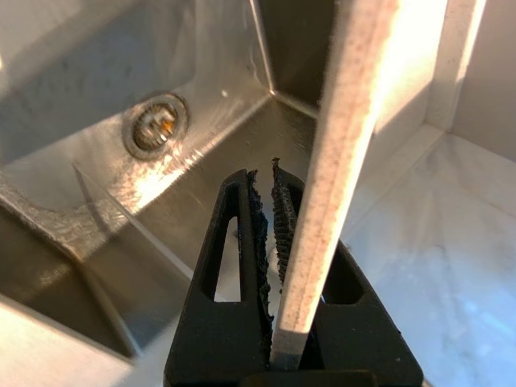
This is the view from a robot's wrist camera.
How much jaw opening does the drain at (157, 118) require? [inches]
approximately 4.5 in
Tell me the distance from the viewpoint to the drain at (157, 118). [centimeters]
approximately 60.9 cm
